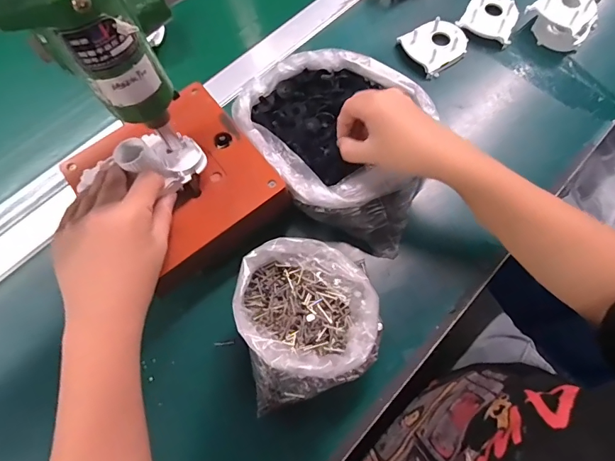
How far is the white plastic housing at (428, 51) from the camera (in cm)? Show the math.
Endpoints: (413, 61), (458, 26)
Physical size ≈ 7.2 cm
Apparent size = √((458 − 413)² + (61 − 26)²) = 57 px
Focal length ≈ 410 px
Depth = focal length × physical size ÷ apparent size = 410 × 7.2 ÷ 57 = 51.8 cm
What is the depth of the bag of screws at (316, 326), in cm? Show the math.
Endpoints: (295, 237), (295, 401)
Physical size ≈ 14.0 cm
Apparent size = 401 − 237 = 164 px
Depth = focal length × physical size ÷ apparent size = 410 × 14.0 ÷ 164 = 35.0 cm
